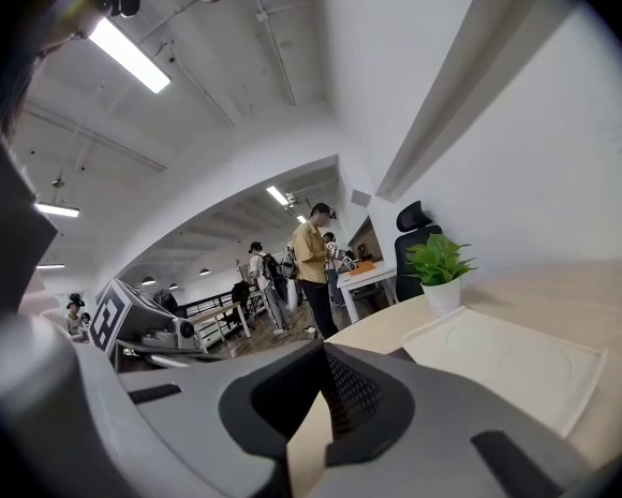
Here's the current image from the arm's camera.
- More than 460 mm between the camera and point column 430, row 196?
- Yes.
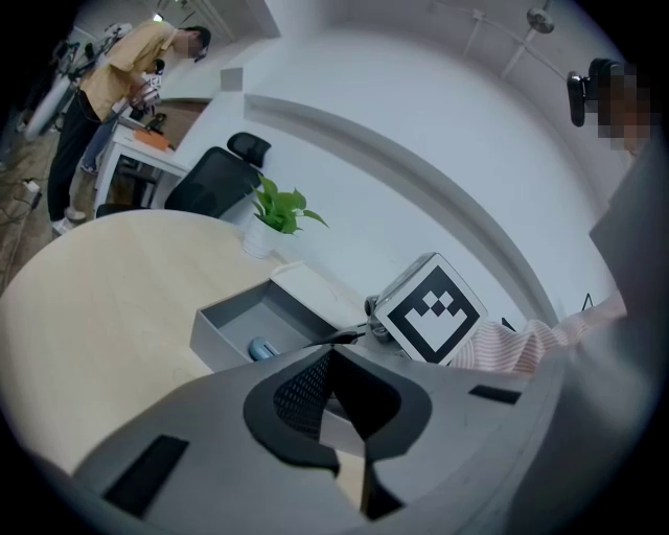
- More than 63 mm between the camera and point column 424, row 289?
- Yes.
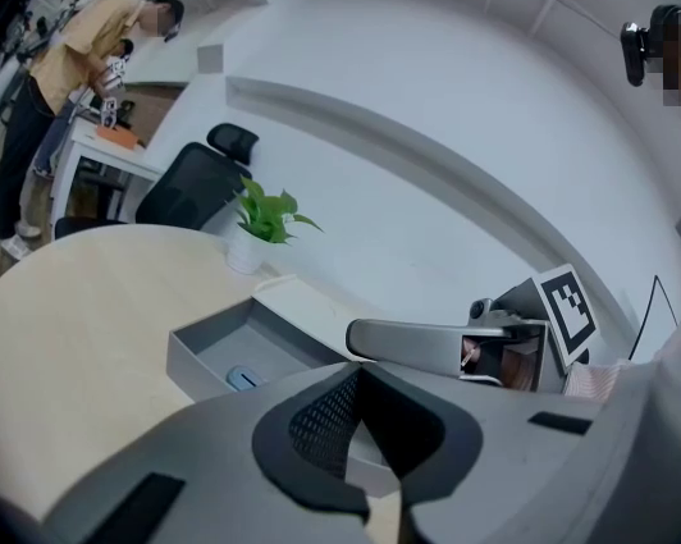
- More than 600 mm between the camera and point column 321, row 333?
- No.
